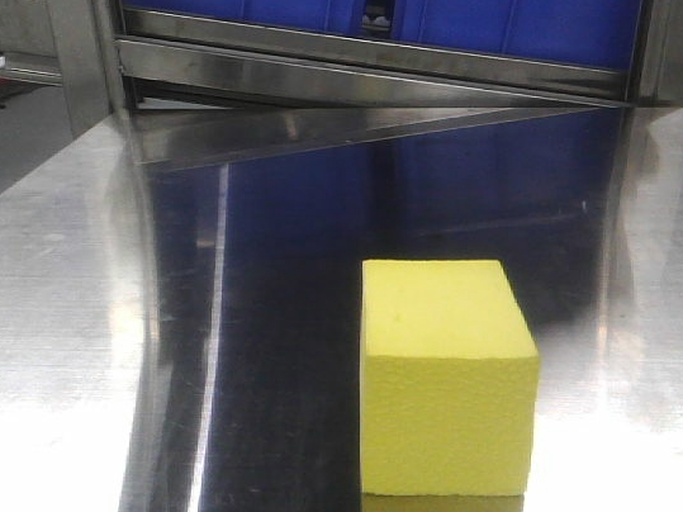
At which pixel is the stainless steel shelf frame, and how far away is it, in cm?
(184, 93), 76.7 cm
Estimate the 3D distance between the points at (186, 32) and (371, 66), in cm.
21.5
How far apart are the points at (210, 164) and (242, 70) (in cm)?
14.6
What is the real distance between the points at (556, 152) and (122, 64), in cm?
52.8
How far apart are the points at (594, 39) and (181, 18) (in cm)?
48.4
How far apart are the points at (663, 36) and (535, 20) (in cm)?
14.2
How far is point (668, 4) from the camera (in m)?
0.64
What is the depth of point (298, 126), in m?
0.71
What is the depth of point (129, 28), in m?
0.71
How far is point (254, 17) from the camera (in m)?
0.74
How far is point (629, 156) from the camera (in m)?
0.71
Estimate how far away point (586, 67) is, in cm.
73.8
